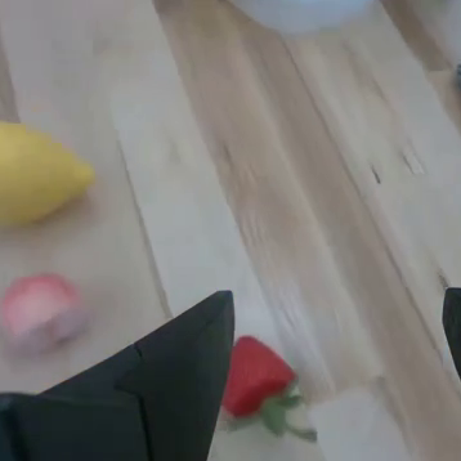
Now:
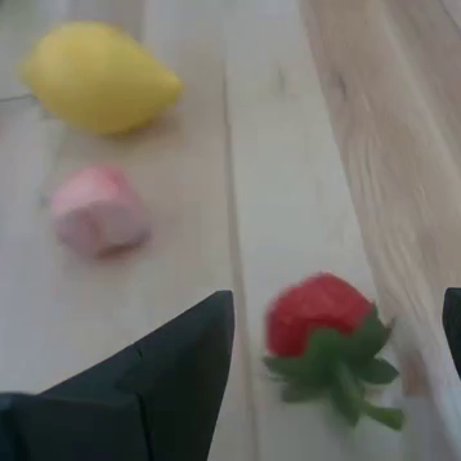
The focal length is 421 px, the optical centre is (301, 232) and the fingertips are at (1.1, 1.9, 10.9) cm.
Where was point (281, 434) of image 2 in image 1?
[232, 453]
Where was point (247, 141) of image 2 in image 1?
[156, 214]
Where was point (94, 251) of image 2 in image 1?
[44, 347]
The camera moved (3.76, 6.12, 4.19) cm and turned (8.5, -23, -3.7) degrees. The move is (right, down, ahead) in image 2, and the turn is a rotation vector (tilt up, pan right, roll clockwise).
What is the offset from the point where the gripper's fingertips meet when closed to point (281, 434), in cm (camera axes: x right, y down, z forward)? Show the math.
In image 1: (232, 453)
Lens distortion: small
Without the rotation = (232, 453) rotated by (-8.5, 23, 3.7) degrees = (387, 543)
Parallax in y = 543 − 434 = 109 px
Pixels from centre = 543 − 232 = 311 px
Depth = (focal length × move down − pixels from centre × move ahead) ÷ parallax = (421 × 6.12 − 311 × 4.19) ÷ 109 = (2576.52 − 1303.09) ÷ 109 = 1273.43 ÷ 109 = 11.7 cm
Right of the camera = (x − centre x) × depth ÷ focal length = (281 − 301) × 11.7 ÷ 421 = -0.6 cm
Down from the camera = (y − centre y) × depth ÷ focal length = (434 − 232) × 11.7 ÷ 421 = 5.6 cm
Offset = (right, down, depth) − fingertips = (-0.6, 5.6, 11.7) − (1.1, 1.9, 10.9) = (-1.7, 3.7, 0.8) cm
Is that point where the fingertips would close? no
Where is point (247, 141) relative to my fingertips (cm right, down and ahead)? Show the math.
In image 1: (156, 214)
Lens distortion: small
Without the rotation = (156, 214) rotated by (-8.5, 23, 3.7) degrees = (330, 273)
Parallax in y = 273 − 141 = 132 px
Pixels from centre = 273 − 232 = 41 px
Depth = (focal length × move down − pixels from centre × move ahead) ÷ parallax = (421 × 6.12 − 41 × 4.19) ÷ 132 = (2576.52 − 171.79) ÷ 132 = 2404.73 ÷ 132 = 18.2 cm
Right of the camera = (x − centre x) × depth ÷ focal length = (247 − 301) × 18.2 ÷ 421 = -2.3 cm
Down from the camera = (y − centre y) × depth ÷ focal length = (141 − 232) × 18.2 ÷ 421 = -3.9 cm
Offset = (right, down, depth) − fingertips = (-2.3, -3.9, 18.2) − (1.1, 1.9, 10.9) = (-3.4, -5.8, 7.3) cm
Is that point where the fingertips would close? no
